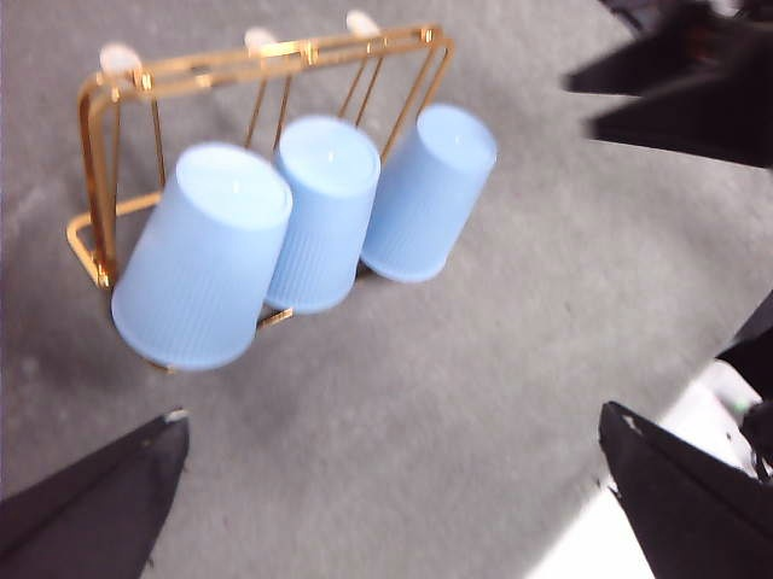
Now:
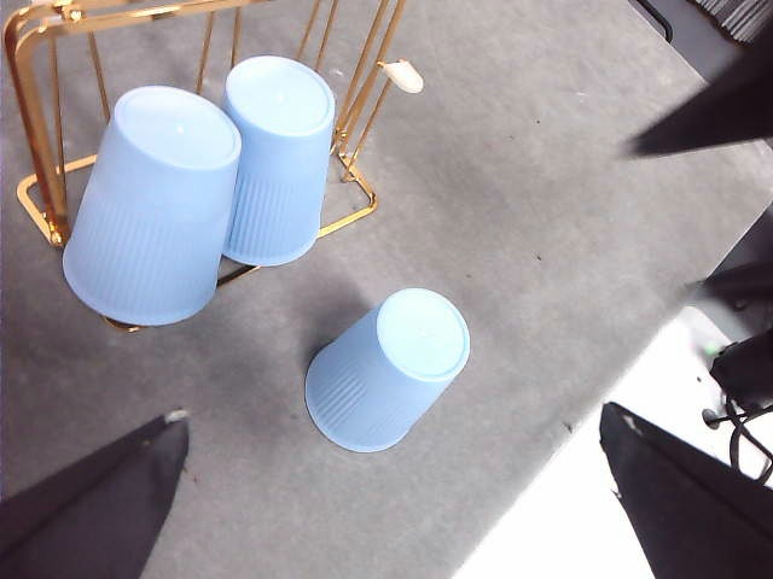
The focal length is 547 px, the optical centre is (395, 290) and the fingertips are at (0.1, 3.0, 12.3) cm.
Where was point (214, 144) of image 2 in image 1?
[266, 202]
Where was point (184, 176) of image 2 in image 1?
[236, 232]
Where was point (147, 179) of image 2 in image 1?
[202, 233]
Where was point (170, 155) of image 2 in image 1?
[226, 211]
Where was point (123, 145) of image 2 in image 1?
[183, 202]
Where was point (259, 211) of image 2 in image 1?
[302, 262]
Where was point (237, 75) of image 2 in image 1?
[291, 137]
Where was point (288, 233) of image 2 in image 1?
[328, 282]
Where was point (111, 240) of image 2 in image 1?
[162, 288]
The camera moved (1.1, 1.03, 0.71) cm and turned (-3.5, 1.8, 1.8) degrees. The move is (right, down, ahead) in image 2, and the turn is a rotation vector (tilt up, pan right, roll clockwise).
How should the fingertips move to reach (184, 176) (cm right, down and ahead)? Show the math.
Match in image 1: (236, 232)
Lens distortion: small
With the camera's turn undone = (236, 232) rotated by (3.5, -1.8, -1.8) degrees = (213, 203)
Disparity in x = 213 - 184 = 29 px
Pixels from centre = 213 - 395 = -182 px
Depth = (focal length * move right - pixels from centre * move ahead) / disparity = (547 * 1.1 - (-182) * 0.71) / 29 = (601.7 - (-129.22)) / 29 = 730.92 / 29 = 25.2 cm
Right of the camera = (x - centre x) * depth / focal length = (184 - 395) * 25.2 / 547 = -9.7 cm
Down from the camera = (y - centre y) * depth / focal length = (176 - 290) * 25.2 / 547 = -5.3 cm
Offset = (right, down, depth) - fingertips = (-9.7, -5.3, 25.2) - (0.1, 3.0, 12.3) = (-9.8, -8.3, 12.9) cm
Between the fingers? no
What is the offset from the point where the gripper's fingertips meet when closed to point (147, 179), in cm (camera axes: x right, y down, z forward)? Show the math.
Match in image 1: (202, 233)
Lens distortion: small
With the camera's turn undone = (202, 233) rotated by (3.5, -1.8, -1.8) degrees = (179, 205)
Disparity in x = 179 - 147 = 32 px
Pixels from centre = 179 - 395 = -216 px
Depth = (focal length * move right - pixels from centre * move ahead) / disparity = (547 * 1.1 - (-216) * 0.71) / 32 = (601.7 - (-153.36)) / 32 = 755.06 / 32 = 23.6 cm
Right of the camera = (x - centre x) * depth / focal length = (147 - 395) * 23.6 / 547 = -10.7 cm
Down from the camera = (y - centre y) * depth / focal length = (179 - 290) * 23.6 / 547 = -4.8 cm
Offset = (right, down, depth) - fingertips = (-10.7, -4.8, 23.6) - (0.1, 3.0, 12.3) = (-10.8, -7.8, 11.3) cm
Between the fingers? no
